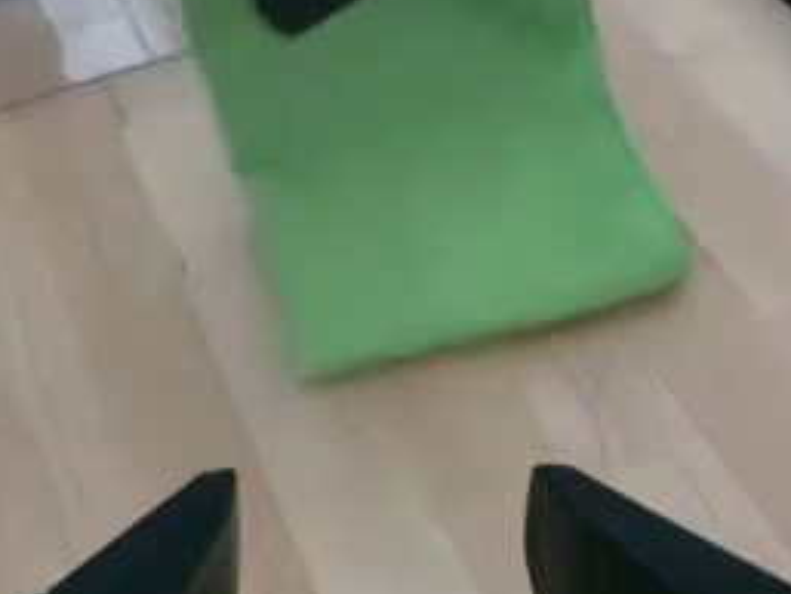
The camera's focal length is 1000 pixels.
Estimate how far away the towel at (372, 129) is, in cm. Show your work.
Real size: about 15.0 cm
Edge pixels: (237, 175), (602, 53)
Size in pixels = sqrt((602 - 237)^2 + (175 - 53)^2) = 385 px
Distance = focal length * real size / size in pixels = 1000 * 15.0 / 385 = 39.0 cm
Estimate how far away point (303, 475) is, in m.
0.346
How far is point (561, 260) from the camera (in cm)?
37.0
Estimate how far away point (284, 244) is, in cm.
38.4
